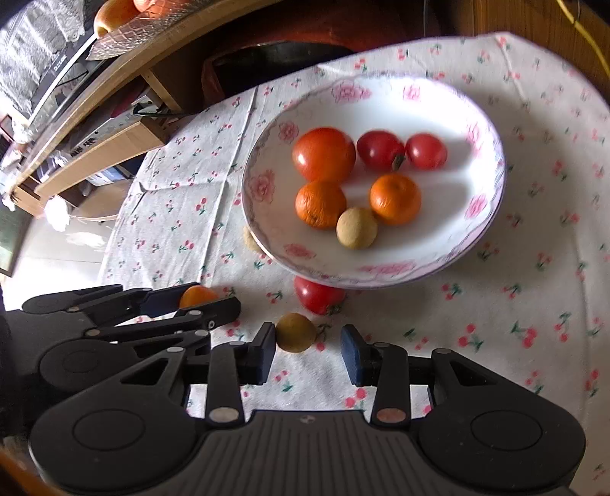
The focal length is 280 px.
please estimate depth for the spot at <305, 323>
I need it in inches.
Answer: about 5.6 inches
How far does the spot at <466, 287> sit from the spot at <303, 316>? I need it in inches.
Answer: about 3.9 inches
At what distance from the camera does the spot at <466, 287> appear? I need it in inches.
Answer: about 6.1 inches
How far back from the lens is the spot at <345, 24>? I need it in inches.
Answer: about 9.8 inches
Tell me if the spot at <457, 469> is nearer to the camera than 1 inch.
Answer: nope
At what distance from the camera does the spot at <112, 287> appear? I need it in inches.
Answer: about 6.9 inches
From the spot at <255, 36>, how far is the spot at <457, 469>? I need it in inches.
Answer: about 17.4 inches
Tell me how far into the scene the spot at <255, 36> sits, measured from the camera. I need it in inches.
Answer: about 11.4 inches
